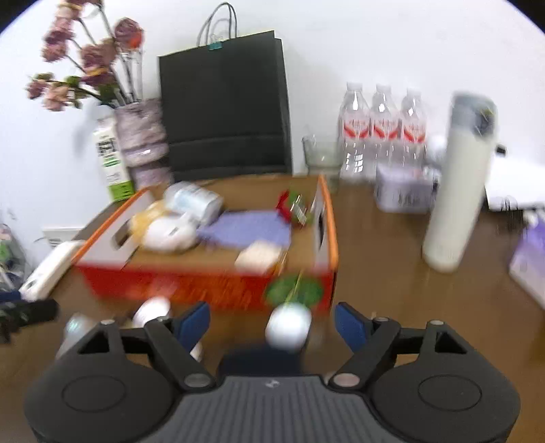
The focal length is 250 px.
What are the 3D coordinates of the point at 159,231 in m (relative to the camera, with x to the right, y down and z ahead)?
(-0.167, -0.021, 0.343)

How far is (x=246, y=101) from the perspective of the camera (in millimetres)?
403

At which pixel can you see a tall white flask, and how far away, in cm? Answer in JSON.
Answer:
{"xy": [456, 183], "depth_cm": 23.2}

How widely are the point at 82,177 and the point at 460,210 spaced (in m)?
1.01

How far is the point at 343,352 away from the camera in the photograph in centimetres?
22.2

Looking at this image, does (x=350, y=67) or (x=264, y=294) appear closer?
(x=264, y=294)

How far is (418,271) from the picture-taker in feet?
0.98

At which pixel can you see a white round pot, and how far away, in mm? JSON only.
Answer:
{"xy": [288, 327], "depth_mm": 233}

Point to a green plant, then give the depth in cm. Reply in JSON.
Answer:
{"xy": [294, 290], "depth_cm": 23.7}

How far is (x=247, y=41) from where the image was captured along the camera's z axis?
33.6 cm

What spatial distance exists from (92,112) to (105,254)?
0.55m

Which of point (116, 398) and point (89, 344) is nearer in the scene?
point (116, 398)

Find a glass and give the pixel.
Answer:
[321,156]

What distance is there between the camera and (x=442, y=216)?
10.51 inches

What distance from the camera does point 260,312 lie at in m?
0.27

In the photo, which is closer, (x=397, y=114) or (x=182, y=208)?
(x=182, y=208)

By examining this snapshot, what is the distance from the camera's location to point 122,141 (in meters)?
0.46

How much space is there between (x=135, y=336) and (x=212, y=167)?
0.46 meters

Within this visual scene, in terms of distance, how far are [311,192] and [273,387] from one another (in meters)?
0.38

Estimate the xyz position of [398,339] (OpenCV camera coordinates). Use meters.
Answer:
(0.045, 0.034, 0.079)

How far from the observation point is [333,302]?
0.27m
